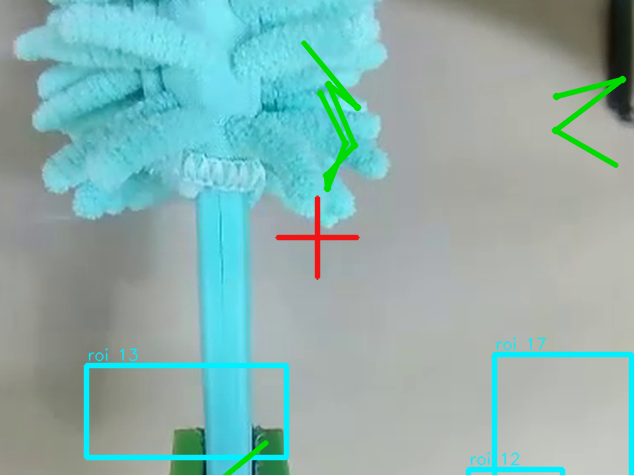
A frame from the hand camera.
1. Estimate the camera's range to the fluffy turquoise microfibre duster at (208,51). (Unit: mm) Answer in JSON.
{"result_mm": 105}
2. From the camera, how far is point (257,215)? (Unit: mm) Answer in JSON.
{"result_mm": 205}
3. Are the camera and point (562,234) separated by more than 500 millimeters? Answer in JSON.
{"result": false}
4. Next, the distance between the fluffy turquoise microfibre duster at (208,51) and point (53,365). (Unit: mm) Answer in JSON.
{"result_mm": 120}
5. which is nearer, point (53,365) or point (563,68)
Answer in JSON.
{"result": "point (53,365)"}
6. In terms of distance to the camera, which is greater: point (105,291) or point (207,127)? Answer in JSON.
{"result": "point (105,291)"}
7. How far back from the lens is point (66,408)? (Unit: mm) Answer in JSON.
{"result_mm": 180}
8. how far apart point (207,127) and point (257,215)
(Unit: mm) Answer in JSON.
{"result_mm": 99}
